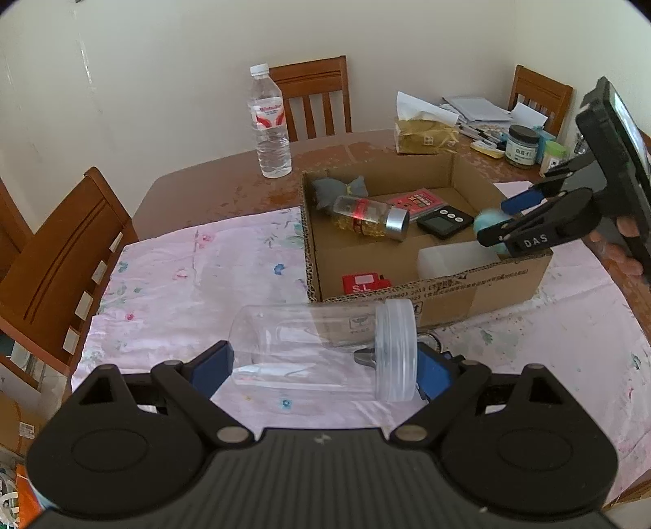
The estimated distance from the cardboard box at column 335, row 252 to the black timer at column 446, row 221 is 15.3 cm.
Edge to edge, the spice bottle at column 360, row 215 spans 4.4 cm.
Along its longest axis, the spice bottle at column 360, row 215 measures 9.8 cm.
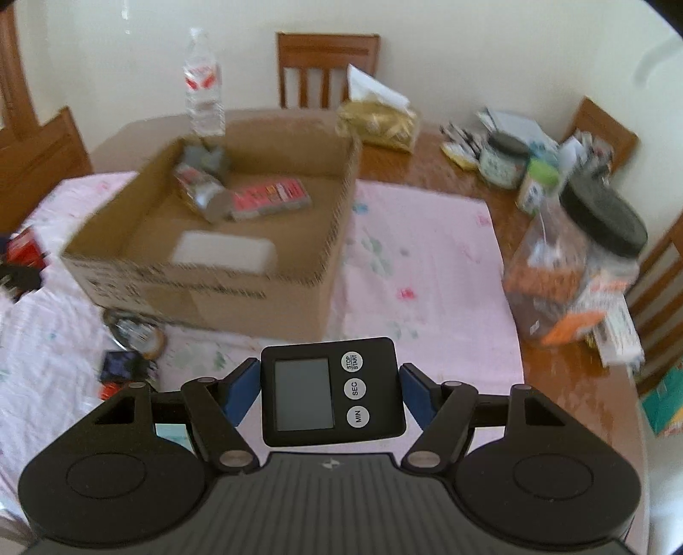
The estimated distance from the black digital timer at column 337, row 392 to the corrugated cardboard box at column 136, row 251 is 28.9 cm.
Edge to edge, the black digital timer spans 6.0 cm.
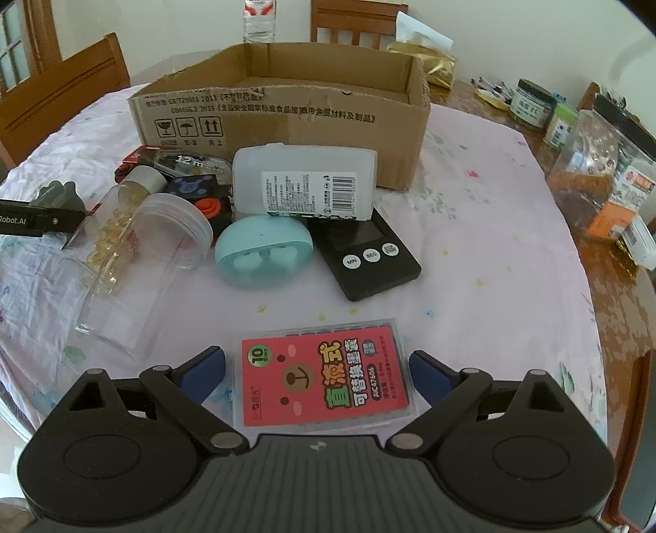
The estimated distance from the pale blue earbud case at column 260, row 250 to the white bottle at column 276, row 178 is 4.2 cm.
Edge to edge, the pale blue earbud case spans 5.7 cm.
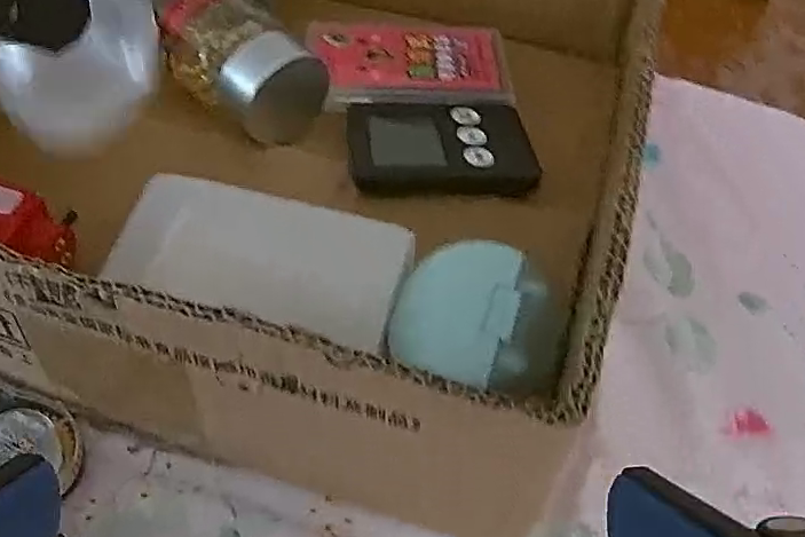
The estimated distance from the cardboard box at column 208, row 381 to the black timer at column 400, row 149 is 13.3 cm.
